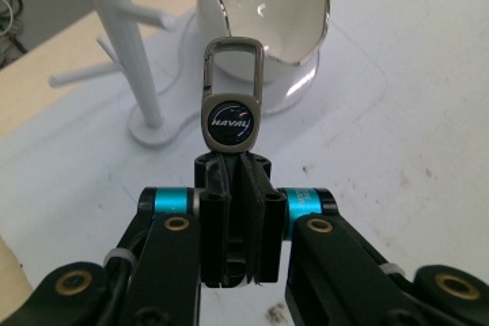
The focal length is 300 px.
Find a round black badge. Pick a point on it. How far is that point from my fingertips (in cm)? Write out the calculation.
Where the fingertips would meet: pixel (226, 182), depth ~ 11.4 cm
Round black badge: pixel (230, 124), depth ~ 12.3 cm
Forward = object depth - fingertip depth = 12.3 - 11.4 = 0.9 cm
Right of the fingertips ~ 0.2 cm
Down from the fingertips ~ -2.4 cm
Straight-line distance = sqrt(forward**2 + right**2 + down**2) = sqrt(0.9**2 + 0.2**2 + (-2.4)**2) = 2.6 cm
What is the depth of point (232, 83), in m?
0.336
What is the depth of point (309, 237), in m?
0.071
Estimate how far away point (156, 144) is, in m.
0.325
